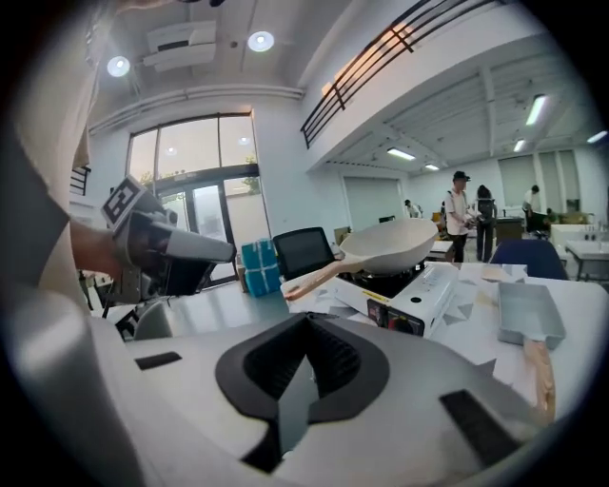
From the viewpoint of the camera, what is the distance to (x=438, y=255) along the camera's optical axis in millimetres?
1349

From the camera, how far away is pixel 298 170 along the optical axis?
11.539 ft

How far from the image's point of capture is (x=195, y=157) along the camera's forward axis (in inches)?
108.35

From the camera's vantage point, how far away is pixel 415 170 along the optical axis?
4.70 metres

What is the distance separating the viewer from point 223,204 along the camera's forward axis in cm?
313.2

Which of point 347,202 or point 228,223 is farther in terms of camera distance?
point 347,202

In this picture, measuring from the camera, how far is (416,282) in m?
0.31

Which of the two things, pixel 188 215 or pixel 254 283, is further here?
pixel 188 215

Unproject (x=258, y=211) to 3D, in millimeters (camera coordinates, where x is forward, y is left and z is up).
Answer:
(3493, 1188, 736)

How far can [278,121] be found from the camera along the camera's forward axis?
322.7 centimetres

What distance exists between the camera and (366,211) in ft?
14.73

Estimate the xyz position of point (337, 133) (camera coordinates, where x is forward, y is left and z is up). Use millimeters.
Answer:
(2303, -601, 2018)

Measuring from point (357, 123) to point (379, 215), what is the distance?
3.50m

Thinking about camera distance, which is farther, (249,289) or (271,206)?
(271,206)

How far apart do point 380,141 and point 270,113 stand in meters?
2.97

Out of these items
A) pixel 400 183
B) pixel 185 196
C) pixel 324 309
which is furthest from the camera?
pixel 400 183

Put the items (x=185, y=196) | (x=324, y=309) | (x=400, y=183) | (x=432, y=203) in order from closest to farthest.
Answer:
1. (x=324, y=309)
2. (x=185, y=196)
3. (x=432, y=203)
4. (x=400, y=183)

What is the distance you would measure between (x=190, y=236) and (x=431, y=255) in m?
2.12

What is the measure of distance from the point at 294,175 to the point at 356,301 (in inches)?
144.07

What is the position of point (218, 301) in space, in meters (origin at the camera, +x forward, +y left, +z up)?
(2.243, 1.564, -1.088)

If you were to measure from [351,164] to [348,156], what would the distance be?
1.996 ft

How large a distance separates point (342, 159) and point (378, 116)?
2.17 m

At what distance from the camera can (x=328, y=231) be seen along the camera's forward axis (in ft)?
12.83
